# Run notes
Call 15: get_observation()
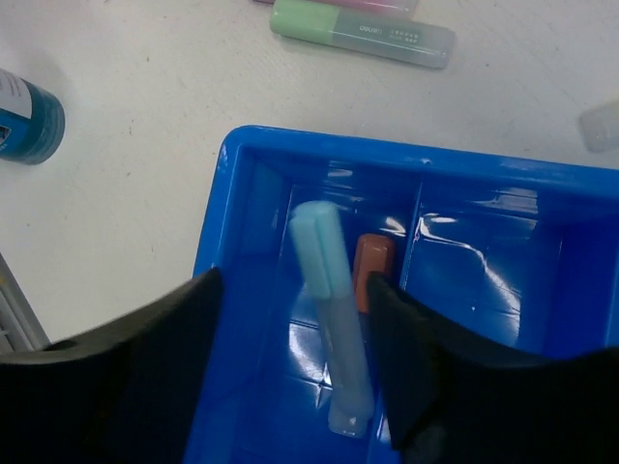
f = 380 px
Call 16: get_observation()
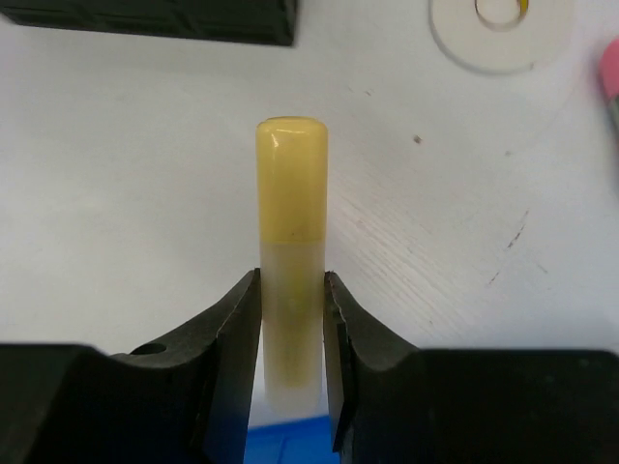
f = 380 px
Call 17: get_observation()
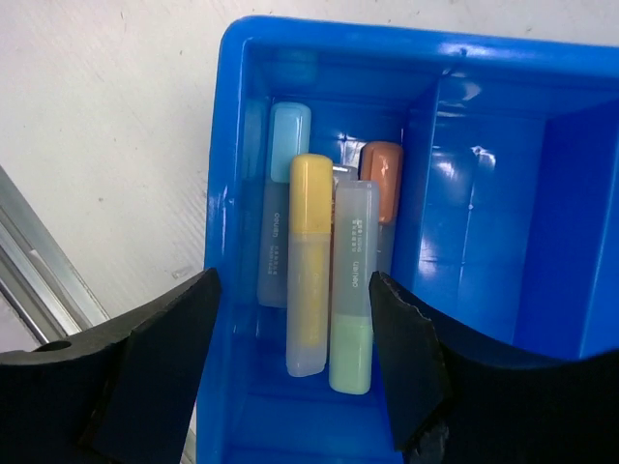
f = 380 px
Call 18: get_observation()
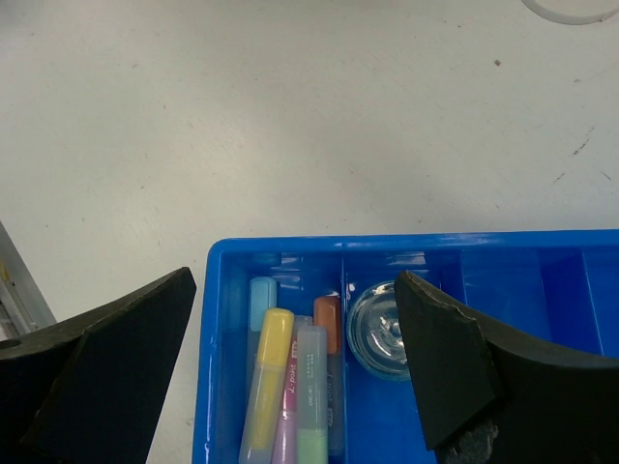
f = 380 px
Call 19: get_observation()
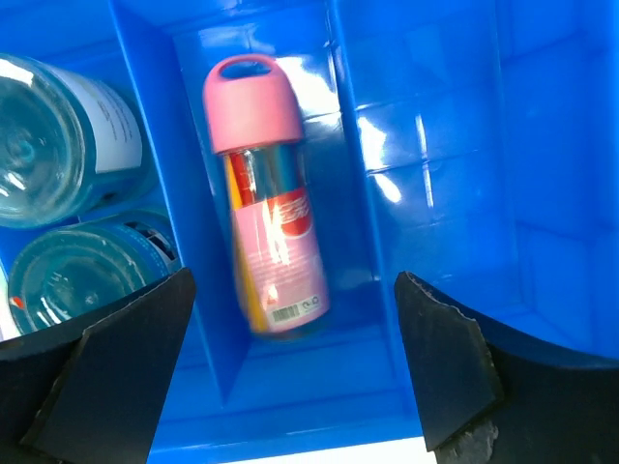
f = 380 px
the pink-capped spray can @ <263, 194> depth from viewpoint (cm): 16.9
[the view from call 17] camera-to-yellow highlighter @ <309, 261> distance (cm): 19.8
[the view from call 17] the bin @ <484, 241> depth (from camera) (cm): 23.0
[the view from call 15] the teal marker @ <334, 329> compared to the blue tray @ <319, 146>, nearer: blue tray
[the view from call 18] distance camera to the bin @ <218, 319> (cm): 24.7
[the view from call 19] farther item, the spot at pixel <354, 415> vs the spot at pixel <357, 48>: spot at pixel <357, 48>
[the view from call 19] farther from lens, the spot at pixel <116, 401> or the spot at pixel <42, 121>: spot at pixel <42, 121>
